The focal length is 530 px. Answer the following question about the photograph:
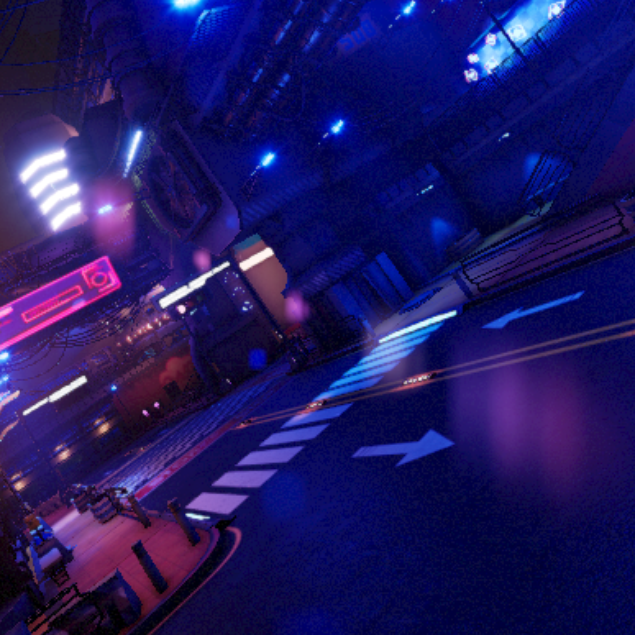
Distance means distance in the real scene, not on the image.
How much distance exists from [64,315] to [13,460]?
24554 mm

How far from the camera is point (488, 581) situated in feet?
19.7

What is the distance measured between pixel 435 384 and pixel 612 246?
583 centimetres

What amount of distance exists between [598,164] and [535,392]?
13448 millimetres

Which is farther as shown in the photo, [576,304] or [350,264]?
[350,264]

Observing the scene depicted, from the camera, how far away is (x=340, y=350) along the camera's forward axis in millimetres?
25281

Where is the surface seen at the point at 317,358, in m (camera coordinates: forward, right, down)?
(27.20, -0.15, 1.99)

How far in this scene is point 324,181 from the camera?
87.8 ft

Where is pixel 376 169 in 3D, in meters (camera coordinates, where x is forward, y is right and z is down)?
(28.77, 3.07, -8.12)

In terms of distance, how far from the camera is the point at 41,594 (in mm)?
15172

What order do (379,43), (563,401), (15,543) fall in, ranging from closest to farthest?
1. (563,401)
2. (15,543)
3. (379,43)

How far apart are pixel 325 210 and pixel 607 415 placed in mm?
22319

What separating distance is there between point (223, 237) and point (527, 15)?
21.3 m

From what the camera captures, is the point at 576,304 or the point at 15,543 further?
the point at 15,543

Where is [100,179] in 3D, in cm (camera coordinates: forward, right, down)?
(4066, -1795, -1146)

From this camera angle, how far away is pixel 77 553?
18352 millimetres

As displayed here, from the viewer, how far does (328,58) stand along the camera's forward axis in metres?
19.9

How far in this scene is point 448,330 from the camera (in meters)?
17.1

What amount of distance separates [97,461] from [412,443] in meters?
54.3

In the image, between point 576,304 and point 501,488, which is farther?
point 576,304

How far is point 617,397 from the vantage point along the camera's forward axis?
790 cm

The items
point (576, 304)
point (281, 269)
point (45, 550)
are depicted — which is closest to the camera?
point (576, 304)

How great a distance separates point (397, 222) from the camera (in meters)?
28.2
